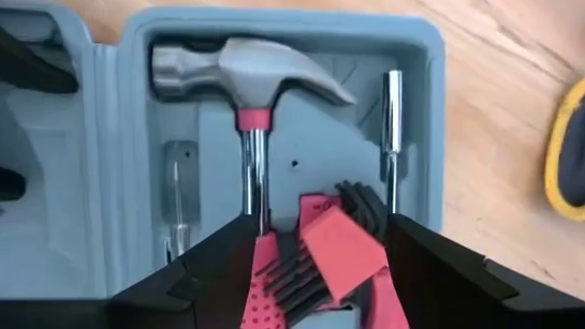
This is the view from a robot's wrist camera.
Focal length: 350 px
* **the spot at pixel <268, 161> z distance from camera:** 5.3 in.
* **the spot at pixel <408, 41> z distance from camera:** 5.2 in.
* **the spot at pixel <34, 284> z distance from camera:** 5.3 in.
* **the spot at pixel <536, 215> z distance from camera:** 6.8 in.
